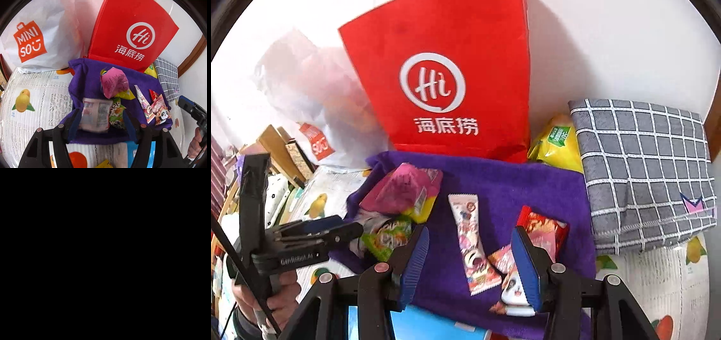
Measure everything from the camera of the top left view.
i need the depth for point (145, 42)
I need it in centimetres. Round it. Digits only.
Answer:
17
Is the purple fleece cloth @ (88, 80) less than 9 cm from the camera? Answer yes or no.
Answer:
No
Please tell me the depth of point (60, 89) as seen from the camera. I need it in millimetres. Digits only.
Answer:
177
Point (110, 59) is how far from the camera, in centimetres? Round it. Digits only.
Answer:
23
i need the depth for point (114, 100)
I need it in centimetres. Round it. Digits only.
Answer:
17
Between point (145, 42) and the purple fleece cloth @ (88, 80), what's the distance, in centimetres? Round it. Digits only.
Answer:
19
